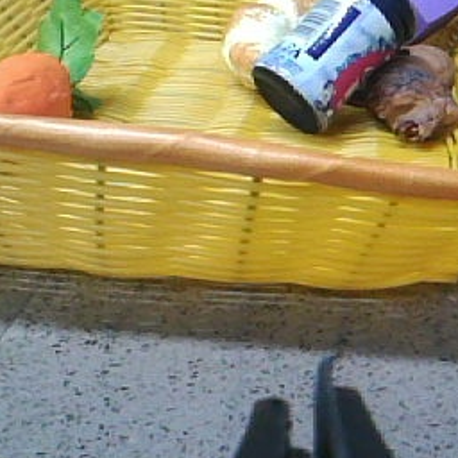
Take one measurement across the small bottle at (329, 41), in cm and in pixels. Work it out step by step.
Physical span: about 4.2 cm
Edge pixels: (304, 17), (366, 77)
Span in the image = sqrt((366 - 304)^2 + (77 - 17)^2) = 86 px
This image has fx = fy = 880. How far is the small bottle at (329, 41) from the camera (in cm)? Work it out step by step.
Distance from the camera = focal length * physical span / span in the image = 880 * 4.2 / 86 = 43.0 cm
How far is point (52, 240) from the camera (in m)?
0.278
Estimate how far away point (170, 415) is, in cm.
25.3
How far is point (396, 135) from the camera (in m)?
0.445
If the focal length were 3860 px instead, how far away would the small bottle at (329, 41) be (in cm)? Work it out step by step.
Distance from the camera = focal length * physical span / span in the image = 3860 * 4.2 / 86 = 188.5 cm
